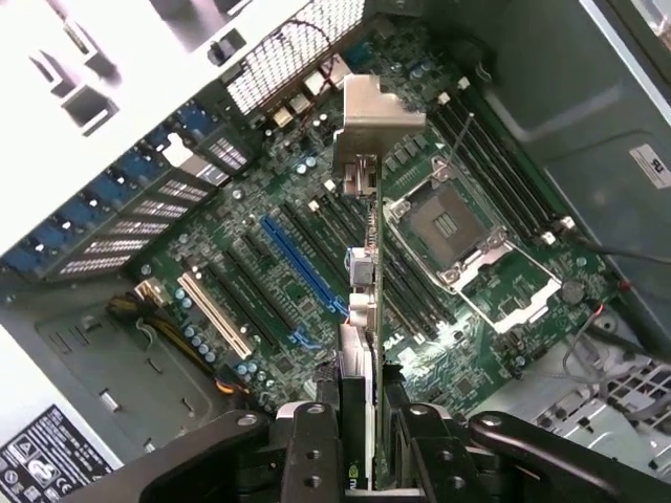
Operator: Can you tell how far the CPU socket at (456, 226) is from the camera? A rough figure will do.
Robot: The camera is separated from the CPU socket at (456, 226) by 35 cm.
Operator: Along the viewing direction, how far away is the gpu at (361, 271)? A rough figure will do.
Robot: From where the picture was taken, the gpu at (361, 271) is about 15 cm away.
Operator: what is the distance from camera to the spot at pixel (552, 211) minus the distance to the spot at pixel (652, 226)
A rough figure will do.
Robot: The spot at pixel (552, 211) sits deeper in the scene than the spot at pixel (652, 226), by 7 cm.
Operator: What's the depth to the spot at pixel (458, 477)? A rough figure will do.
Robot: The distance from the camera to the spot at pixel (458, 477) is 8 cm.
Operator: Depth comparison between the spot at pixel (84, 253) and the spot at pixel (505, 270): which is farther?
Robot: As for the spot at pixel (84, 253) and the spot at pixel (505, 270), the farther away is the spot at pixel (505, 270).
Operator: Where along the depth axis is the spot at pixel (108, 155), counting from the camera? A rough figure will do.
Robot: In camera coordinates, the spot at pixel (108, 155) has a depth of 19 cm.
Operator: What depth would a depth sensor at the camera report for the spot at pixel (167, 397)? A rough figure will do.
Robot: Along the camera's viewing axis, the spot at pixel (167, 397) is 28 cm out.
